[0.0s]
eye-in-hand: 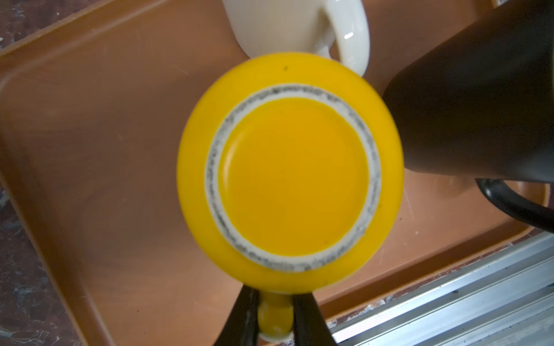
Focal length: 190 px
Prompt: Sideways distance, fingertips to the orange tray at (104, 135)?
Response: 5.3in to the left.

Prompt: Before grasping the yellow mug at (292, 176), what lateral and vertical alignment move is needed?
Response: 0.2in to the right; 2.3in up.

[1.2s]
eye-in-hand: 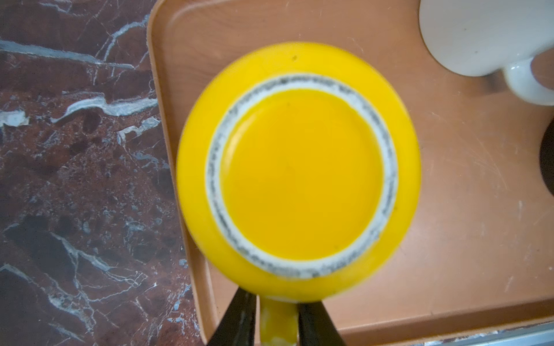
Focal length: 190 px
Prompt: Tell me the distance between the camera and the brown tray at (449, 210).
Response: 6.0in.

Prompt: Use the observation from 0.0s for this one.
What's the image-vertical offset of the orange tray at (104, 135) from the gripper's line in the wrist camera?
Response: 1.7in up.

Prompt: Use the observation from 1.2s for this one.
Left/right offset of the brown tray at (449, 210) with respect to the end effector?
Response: 5.4in to the right.

